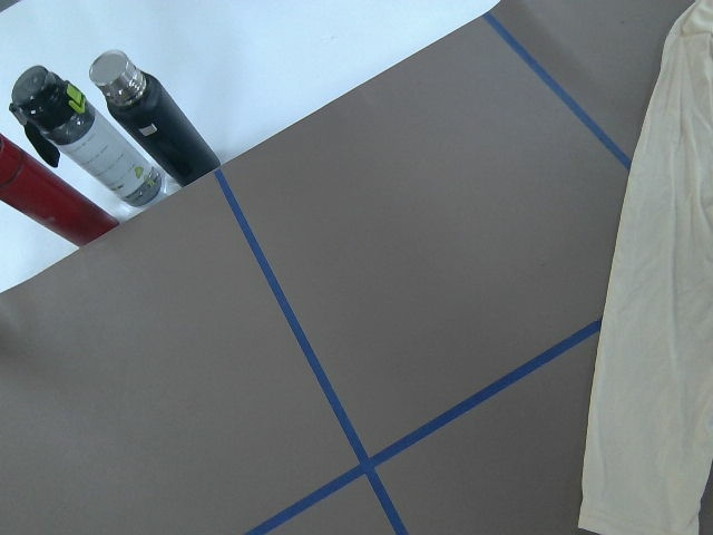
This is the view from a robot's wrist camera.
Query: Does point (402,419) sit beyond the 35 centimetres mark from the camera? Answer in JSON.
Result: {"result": true}
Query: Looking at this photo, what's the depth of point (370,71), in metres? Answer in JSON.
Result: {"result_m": 0.799}
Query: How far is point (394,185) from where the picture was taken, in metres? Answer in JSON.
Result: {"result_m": 0.607}
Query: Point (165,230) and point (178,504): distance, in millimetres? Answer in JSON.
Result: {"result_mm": 316}
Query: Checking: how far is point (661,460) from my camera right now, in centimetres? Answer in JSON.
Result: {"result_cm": 45.5}
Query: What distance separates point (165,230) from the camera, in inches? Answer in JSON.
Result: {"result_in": 25.3}
